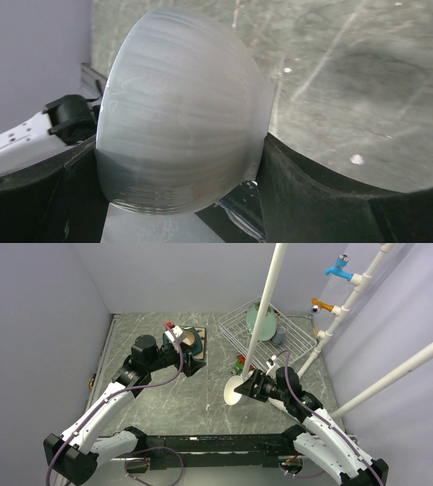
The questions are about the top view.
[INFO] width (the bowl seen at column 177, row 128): 7cm.
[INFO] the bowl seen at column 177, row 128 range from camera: 10cm.
